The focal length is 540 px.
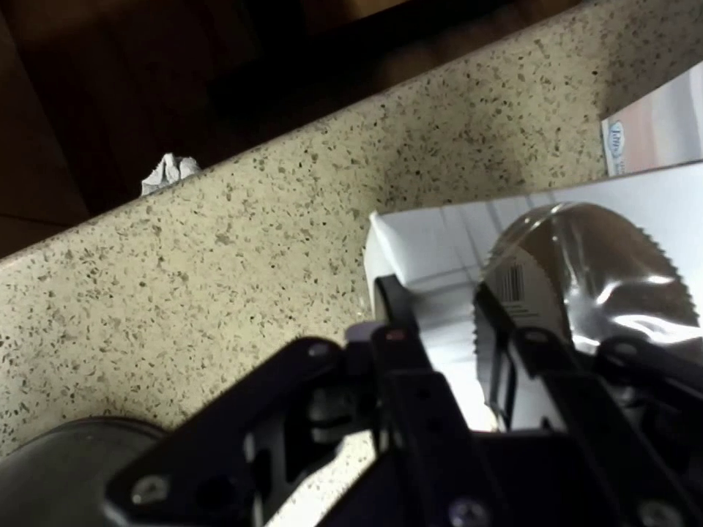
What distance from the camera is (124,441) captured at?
0.959 feet

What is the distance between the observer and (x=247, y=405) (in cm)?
10.1

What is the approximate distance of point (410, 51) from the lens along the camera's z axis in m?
1.170

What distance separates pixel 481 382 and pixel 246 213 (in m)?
0.212

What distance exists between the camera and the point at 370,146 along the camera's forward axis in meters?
0.330

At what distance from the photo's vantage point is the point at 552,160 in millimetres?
330

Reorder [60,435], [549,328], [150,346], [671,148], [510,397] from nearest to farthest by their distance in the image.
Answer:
[510,397] → [549,328] → [671,148] → [60,435] → [150,346]

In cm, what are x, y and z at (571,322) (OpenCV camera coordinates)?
(6.5, 1.8, 16.1)

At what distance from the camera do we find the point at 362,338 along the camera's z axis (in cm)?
14.3

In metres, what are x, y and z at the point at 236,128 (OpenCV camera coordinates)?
(-0.247, -0.292, 1.155)

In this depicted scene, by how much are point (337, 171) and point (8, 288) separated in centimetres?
21.3

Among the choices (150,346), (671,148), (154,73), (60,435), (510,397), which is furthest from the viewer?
(154,73)

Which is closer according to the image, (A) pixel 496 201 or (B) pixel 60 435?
(A) pixel 496 201

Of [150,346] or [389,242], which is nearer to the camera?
[389,242]

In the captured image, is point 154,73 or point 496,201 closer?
point 496,201

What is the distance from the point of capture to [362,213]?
1.078 feet

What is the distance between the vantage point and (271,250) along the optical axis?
327 millimetres

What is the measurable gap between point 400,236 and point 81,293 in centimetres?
24.2

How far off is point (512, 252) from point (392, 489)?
0.320ft

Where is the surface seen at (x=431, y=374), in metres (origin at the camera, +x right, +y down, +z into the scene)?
(0.016, 0.022, 0.106)

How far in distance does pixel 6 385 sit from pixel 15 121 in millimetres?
805

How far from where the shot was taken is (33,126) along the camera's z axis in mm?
1003

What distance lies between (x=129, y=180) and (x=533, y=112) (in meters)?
0.998
